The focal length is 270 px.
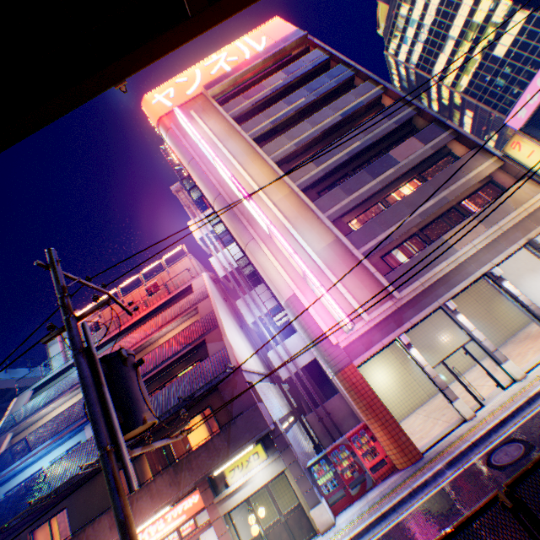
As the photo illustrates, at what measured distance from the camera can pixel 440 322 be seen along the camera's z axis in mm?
19938

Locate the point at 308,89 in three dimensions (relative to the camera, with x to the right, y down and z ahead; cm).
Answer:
(301, -1410, 2114)

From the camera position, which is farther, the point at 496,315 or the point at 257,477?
the point at 496,315

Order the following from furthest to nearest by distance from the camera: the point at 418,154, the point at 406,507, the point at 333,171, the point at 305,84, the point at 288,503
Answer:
the point at 305,84
the point at 333,171
the point at 418,154
the point at 288,503
the point at 406,507

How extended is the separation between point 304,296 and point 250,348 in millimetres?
7133

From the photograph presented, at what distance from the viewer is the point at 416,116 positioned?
18.8 metres

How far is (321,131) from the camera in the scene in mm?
19203

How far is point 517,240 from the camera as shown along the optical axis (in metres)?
14.0

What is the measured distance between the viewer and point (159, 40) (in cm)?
395

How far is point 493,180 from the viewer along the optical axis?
16.9 metres

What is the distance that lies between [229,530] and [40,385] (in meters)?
19.5

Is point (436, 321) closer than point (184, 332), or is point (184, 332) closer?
point (184, 332)

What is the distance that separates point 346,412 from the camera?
16.7m

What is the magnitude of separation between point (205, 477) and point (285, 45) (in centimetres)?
3119

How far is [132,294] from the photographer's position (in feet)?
80.0

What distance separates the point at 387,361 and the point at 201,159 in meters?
20.4

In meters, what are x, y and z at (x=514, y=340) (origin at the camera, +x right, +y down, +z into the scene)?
(15.73, 4.54, 17.39)

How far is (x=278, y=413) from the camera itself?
48.3ft

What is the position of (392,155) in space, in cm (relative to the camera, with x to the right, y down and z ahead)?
(784, -730, 1723)

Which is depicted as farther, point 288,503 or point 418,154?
point 418,154

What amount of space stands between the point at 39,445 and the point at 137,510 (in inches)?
344

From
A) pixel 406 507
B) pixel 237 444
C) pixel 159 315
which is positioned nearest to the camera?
pixel 406 507

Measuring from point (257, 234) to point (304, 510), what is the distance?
1378cm
